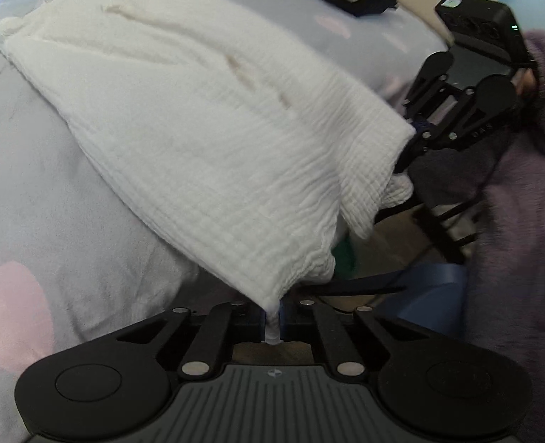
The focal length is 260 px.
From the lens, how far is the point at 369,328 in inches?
2.96

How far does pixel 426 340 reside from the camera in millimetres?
64

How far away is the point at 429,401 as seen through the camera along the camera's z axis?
0.042 m

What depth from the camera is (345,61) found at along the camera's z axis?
12.13 inches

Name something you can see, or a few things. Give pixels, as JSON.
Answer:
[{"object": "purple fleecy sleeve", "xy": [512, 222]}, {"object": "white crinkled cotton garment", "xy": [216, 141]}, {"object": "blue bin", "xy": [431, 286]}]

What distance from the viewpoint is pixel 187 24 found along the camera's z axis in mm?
211

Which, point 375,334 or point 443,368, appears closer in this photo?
point 443,368

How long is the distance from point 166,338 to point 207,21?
29.1 cm

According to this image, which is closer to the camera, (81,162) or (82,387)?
(82,387)

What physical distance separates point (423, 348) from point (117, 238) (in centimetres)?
16.4

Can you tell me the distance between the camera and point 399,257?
3.521 feet

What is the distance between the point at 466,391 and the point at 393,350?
0.025 metres

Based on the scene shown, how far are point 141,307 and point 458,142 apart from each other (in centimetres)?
26.1

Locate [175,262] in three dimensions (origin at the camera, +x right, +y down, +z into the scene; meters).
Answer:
(-0.059, 0.025, 0.152)

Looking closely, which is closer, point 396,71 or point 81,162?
point 81,162

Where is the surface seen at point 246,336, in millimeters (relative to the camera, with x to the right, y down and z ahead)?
(-10, 43, 92)

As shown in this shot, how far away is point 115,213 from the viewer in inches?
5.78

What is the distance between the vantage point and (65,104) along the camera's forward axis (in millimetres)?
149
